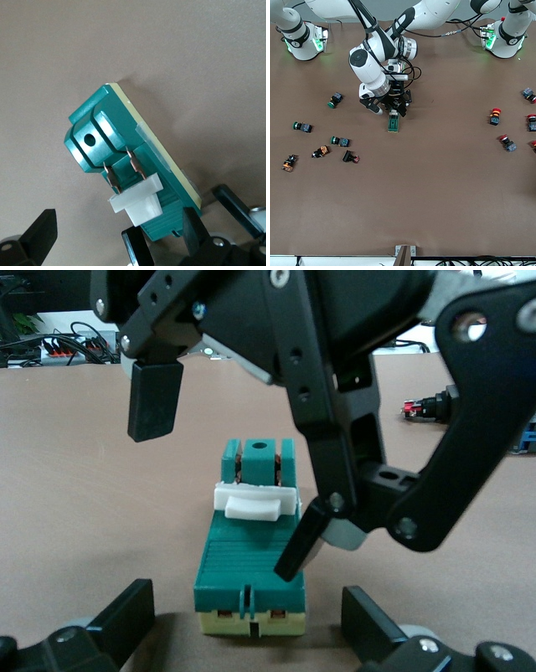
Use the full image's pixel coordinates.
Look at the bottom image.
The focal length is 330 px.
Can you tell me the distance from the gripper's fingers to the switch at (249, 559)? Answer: 4.2 cm.
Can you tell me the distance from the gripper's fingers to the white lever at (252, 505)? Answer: 5.4 cm.
